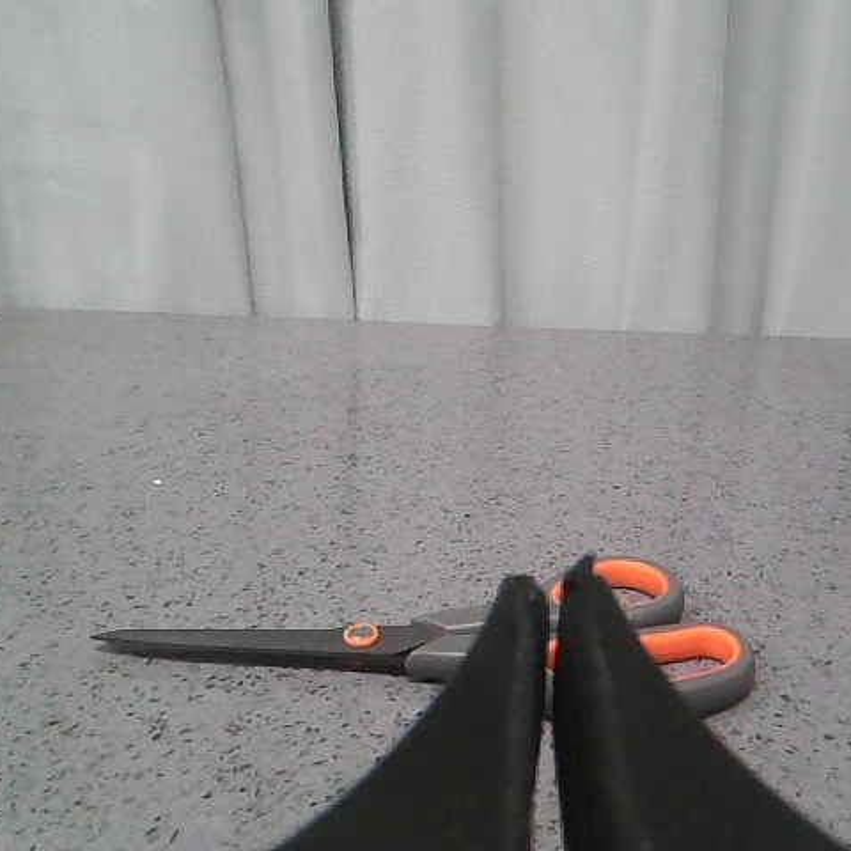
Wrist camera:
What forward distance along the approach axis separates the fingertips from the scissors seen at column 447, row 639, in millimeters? Measured along the approach axis, the fingertips are short of the scissors seen at column 447, row 639 by 127 mm.
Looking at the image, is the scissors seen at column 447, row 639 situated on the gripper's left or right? Relative to the end effector, the scissors seen at column 447, row 639 falls on the left.
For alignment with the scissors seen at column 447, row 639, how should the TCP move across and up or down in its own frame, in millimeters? To center the scissors seen at column 447, row 639 on the tool axis, the gripper moves 31 mm to the left and 93 mm down.
